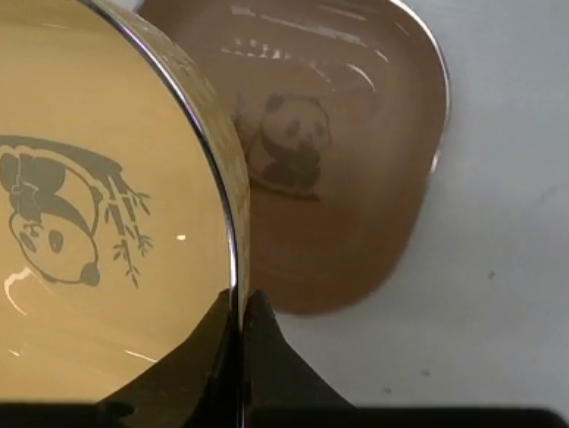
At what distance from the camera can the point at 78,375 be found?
19.0 centimetres

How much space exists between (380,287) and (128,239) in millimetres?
152

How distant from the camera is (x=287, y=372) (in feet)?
0.296

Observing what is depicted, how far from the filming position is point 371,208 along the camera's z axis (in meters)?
0.282

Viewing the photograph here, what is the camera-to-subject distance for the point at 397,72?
0.879 ft

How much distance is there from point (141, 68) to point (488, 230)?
0.188 metres

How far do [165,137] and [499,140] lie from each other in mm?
171

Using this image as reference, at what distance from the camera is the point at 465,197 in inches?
10.87

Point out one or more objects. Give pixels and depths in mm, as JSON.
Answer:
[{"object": "tan-pink plate", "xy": [327, 130], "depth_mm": 276}]

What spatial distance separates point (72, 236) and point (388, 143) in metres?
0.155

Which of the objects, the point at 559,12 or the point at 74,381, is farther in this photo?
the point at 559,12

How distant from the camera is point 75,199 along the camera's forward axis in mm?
178

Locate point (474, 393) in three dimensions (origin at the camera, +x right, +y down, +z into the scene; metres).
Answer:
(0.098, 0.093, 0.295)

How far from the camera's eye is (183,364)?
0.306ft

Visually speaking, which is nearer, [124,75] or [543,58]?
[124,75]

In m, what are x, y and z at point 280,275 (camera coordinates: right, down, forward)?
(-0.002, 0.032, 0.295)

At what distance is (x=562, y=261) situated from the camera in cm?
27.5

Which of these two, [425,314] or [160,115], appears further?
[425,314]
